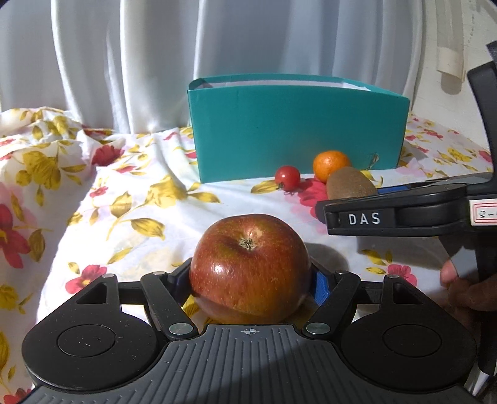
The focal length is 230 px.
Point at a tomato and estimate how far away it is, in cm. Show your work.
Location: (287, 177)
Edges: (287, 165), (287, 191)
Span in pixels = 191 - 165 = 26 px
Real span ≈ 2.8 cm
Depth = focal length · real span / span in pixels = 230 · 2.8 / 26 = 24.8 cm
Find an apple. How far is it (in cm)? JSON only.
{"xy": [251, 274], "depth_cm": 9.5}
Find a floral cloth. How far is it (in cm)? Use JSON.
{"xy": [92, 202], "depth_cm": 24.8}
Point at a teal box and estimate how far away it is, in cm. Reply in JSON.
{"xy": [254, 124], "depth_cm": 23.4}
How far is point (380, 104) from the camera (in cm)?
23.1
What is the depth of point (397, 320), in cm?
5.7
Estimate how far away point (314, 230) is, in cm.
19.5
